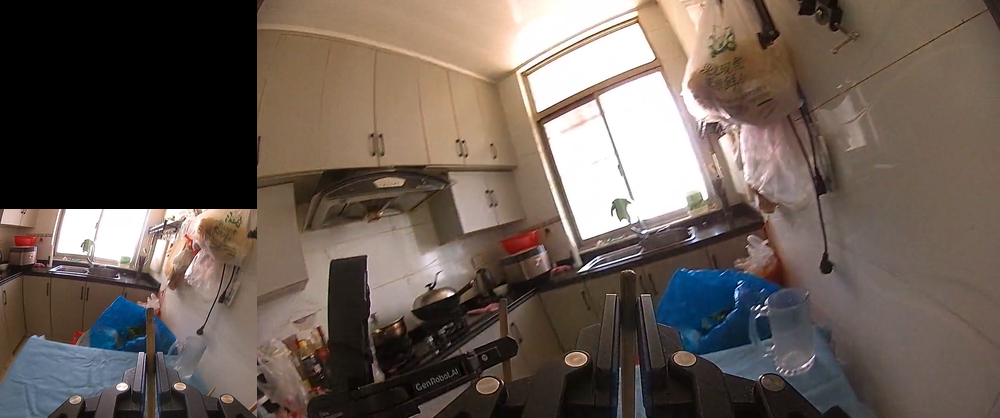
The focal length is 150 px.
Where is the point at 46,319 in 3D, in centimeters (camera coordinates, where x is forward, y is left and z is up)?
(149.8, 89.9, -6.1)

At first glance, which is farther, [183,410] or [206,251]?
[206,251]

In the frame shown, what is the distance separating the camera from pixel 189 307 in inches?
34.81

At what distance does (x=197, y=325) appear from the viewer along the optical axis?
0.773 m

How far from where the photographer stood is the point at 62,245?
5.870 feet

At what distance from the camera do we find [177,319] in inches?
39.91

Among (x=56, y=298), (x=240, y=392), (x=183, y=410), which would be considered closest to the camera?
(x=183, y=410)

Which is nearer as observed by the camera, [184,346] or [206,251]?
[184,346]

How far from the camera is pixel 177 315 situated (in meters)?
1.031

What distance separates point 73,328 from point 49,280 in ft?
1.859

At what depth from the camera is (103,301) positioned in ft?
4.855

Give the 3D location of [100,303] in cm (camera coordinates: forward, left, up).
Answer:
(148.2, 27.4, 10.2)

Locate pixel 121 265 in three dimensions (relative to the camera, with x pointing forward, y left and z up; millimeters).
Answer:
(1929, 95, 631)

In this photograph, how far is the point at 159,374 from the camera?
0.291 feet

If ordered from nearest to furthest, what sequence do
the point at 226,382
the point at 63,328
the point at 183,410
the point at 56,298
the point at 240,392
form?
the point at 183,410, the point at 240,392, the point at 226,382, the point at 56,298, the point at 63,328

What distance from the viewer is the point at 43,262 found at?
165.4cm

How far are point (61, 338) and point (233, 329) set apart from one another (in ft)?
5.363

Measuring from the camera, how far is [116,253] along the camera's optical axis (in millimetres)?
1906

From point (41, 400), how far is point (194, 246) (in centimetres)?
89.5

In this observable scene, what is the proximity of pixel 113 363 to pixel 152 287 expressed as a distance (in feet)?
3.503

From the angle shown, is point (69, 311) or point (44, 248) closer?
point (69, 311)

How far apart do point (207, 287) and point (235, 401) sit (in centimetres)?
69.4

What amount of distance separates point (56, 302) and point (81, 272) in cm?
39.8
